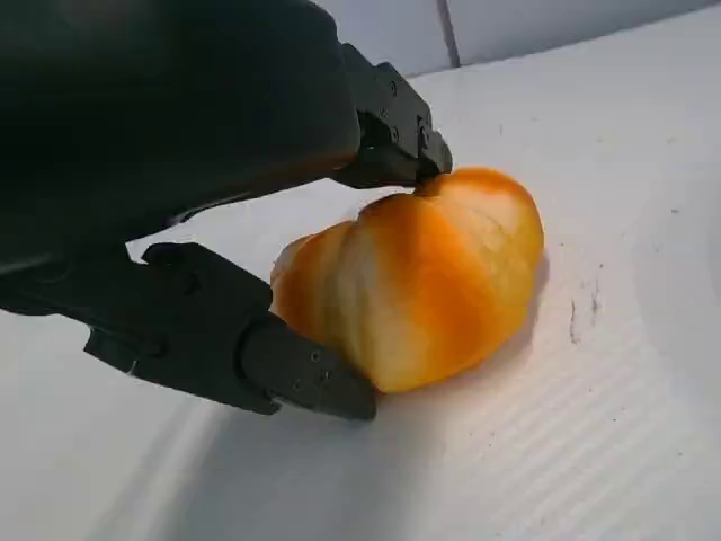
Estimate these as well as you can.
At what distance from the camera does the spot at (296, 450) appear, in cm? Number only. 14.8
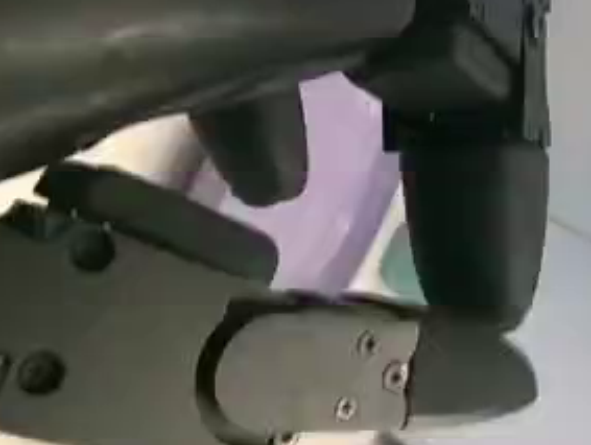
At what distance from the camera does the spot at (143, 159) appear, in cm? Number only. 32.0
